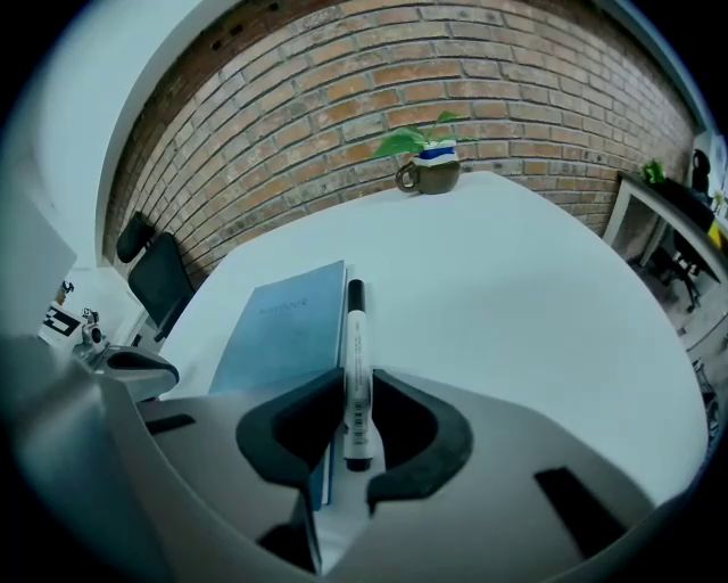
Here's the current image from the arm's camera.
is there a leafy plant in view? yes, there's a plant with green leaves in view.
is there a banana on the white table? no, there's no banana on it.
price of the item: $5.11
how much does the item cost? it costs $5.11
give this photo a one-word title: workspace
Give the 3D distance separating the surface at [477, 417] and the marker at [355, 323]. (in inches) Around 4.6 in.
